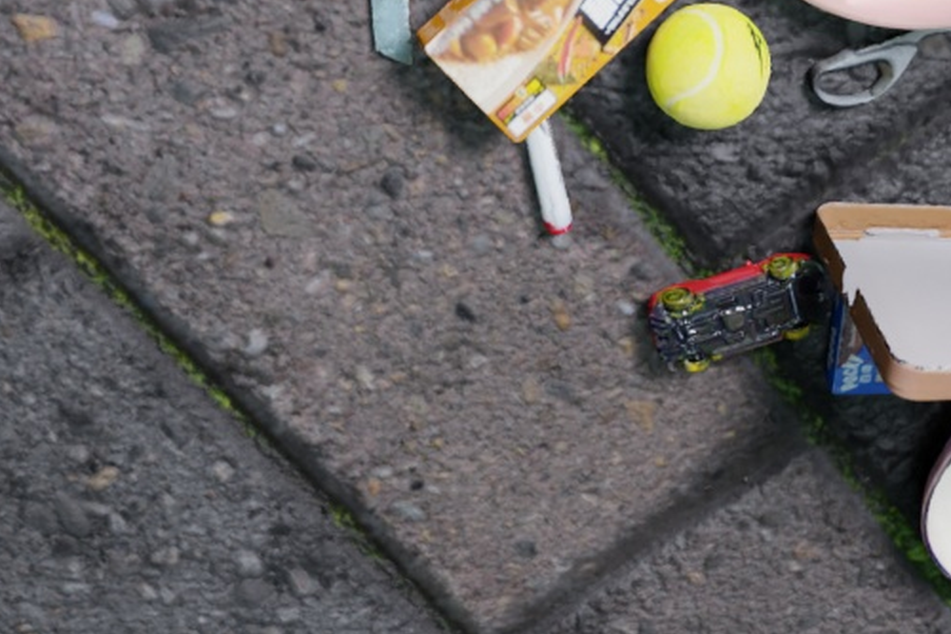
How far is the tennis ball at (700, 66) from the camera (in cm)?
91.4
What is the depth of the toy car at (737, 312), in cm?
98.8
